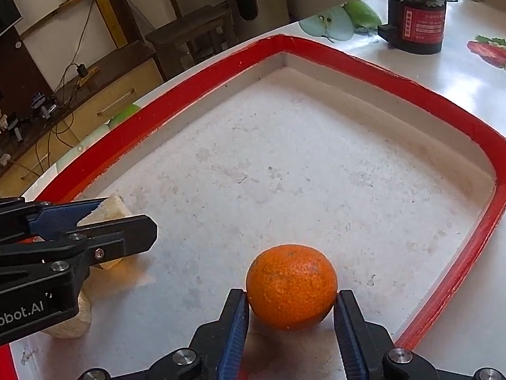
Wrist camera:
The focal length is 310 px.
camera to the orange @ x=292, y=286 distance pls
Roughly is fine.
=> 11 centimetres.
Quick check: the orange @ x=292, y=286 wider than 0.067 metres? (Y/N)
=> N.
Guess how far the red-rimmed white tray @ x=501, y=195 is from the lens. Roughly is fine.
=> 13 centimetres.
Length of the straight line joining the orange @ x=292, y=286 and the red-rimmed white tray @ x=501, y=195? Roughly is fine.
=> 11 centimetres.
